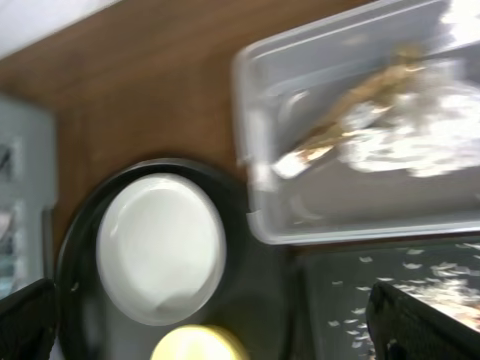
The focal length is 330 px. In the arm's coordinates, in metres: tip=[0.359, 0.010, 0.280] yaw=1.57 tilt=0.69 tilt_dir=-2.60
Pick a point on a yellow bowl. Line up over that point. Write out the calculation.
Yellow bowl: pixel (195, 341)
Where the gripper would land: (315, 246)
Offset right in the picture ~ -0.128 m
Offset up in the picture ~ -0.105 m
Picture right, in the arm's axes = (cos(yaw), sin(yaw)) = (cos(1.57), sin(1.57)) = (0.001, 1.000)
Picture up, in the arm's axes = (-sin(yaw), cos(yaw)) = (-1.000, 0.001)
Move = offset right * picture right + offset up * picture up = -0.128 * (0.001, 1.000) + (-0.105) * (-1.000, 0.001) = (0.105, -0.128) m
Target = tip + move = (0.359, 0.010) + (0.105, -0.128) = (0.464, -0.118) m
Length of the move = sqrt(0.105**2 + (-0.128)**2) = 0.166 m
Already lined up (within 0.02 m)? 0.166 >= 0.02, so no
